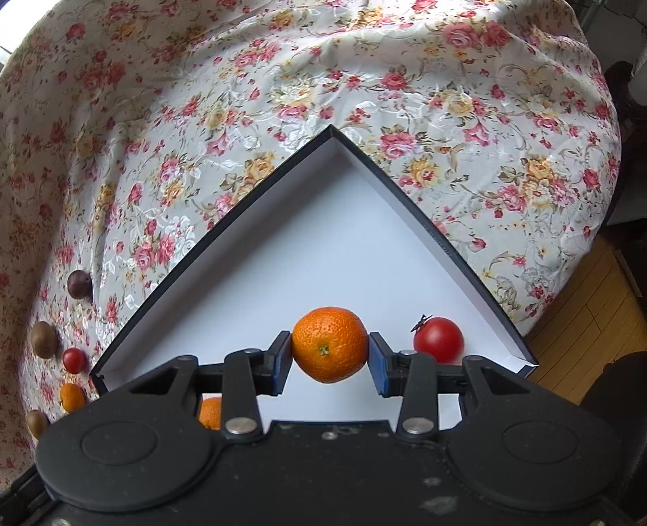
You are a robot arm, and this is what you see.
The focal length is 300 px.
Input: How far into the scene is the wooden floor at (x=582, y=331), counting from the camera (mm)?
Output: about 521 millimetres
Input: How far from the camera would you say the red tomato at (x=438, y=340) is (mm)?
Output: about 180 millimetres
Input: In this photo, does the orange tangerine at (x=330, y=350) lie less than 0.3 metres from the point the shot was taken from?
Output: yes
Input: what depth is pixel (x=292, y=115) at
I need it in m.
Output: about 0.243 metres
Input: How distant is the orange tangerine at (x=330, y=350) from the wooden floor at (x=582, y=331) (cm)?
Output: about 72.7 centimetres
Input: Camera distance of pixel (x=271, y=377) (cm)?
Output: about 9.1 centimetres
